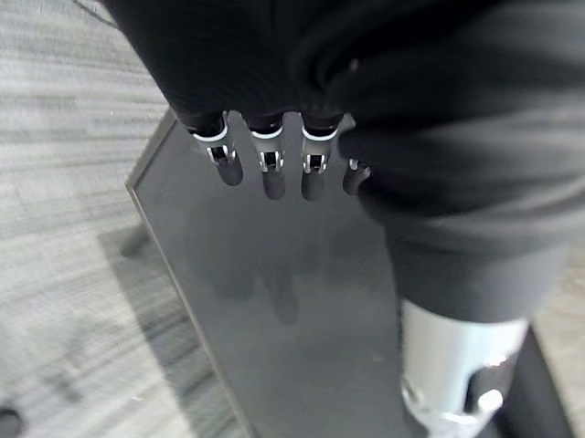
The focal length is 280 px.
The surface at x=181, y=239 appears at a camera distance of 38.6 centimetres.
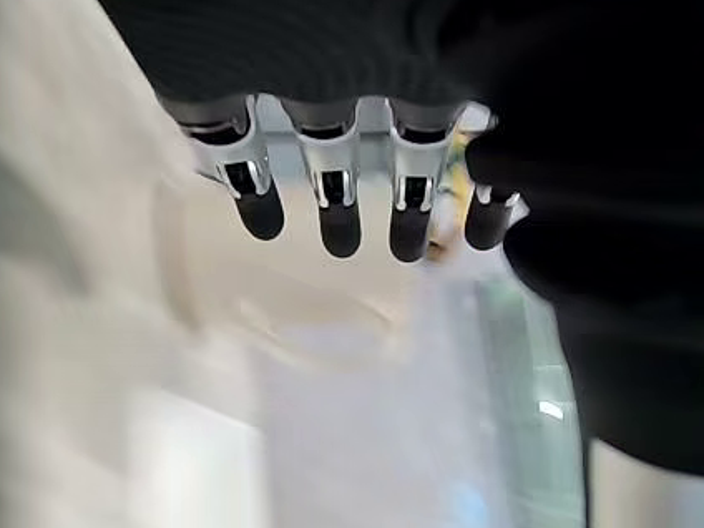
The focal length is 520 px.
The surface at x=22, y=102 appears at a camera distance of 17.8 centimetres.
